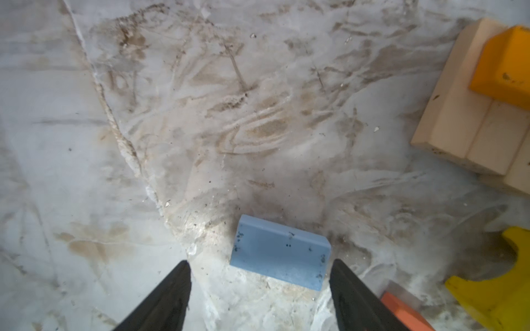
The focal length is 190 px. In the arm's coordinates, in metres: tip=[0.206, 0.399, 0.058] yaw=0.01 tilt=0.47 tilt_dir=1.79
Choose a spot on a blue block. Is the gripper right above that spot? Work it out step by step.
Blue block: at (279, 251)
Spot straight below the gripper: (262, 249)
Gap right in the picture ≈ 0.011 m
Gap up in the picture ≈ -0.001 m
Picture right, in the arm's axes = (cos(yaw), sin(yaw)) = (cos(0.01), sin(0.01)) = (1.000, 0.010)
Picture up, in the arm's axes = (-sin(yaw), cos(yaw)) = (-0.010, 1.000)
Move = gap right * picture right + gap up * picture up = 0.011 * (1.000, 0.010) + (-0.001) * (-0.010, 1.000) = (0.011, -0.001) m
Goal = tip + move = (0.206, 0.399) + (0.011, -0.001) = (0.217, 0.398) m
Length of the move = sqrt(0.011^2 + (-0.001)^2) = 0.011 m
Lined up (within 0.02 m)? 0.011 < 0.02, so yes
